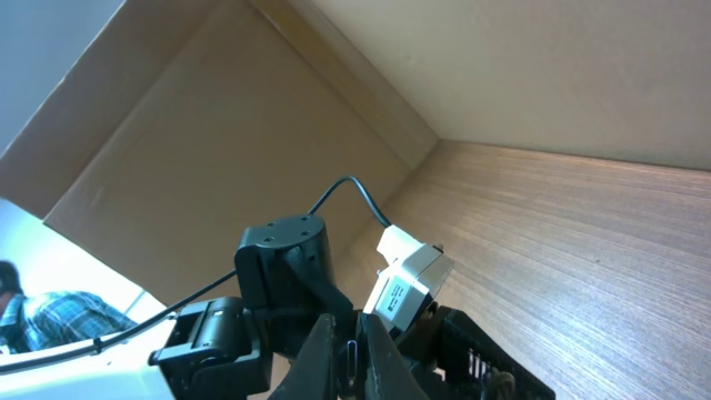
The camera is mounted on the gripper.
Prompt: How far from the camera would you say the spot at <159, 291> is?
Response: 903 mm

Prompt: Where along the depth axis is the spot at <263, 320>, counting from the camera?
Response: 280 mm

Prompt: Of the spot at <687, 276> and the spot at <164, 203>, which is a longer way from the camera?
Response: the spot at <164, 203>

Prompt: Range to the spot at <410, 138>?
Response: 946 mm

Prompt: Is the spot at <500, 243> nearer to the point the photo was taken from than the spot at <521, 372>? Return a boolean.
Response: false

Prompt: So how far is the spot at <159, 291> from the spot at <687, 276>?
Response: 996 mm

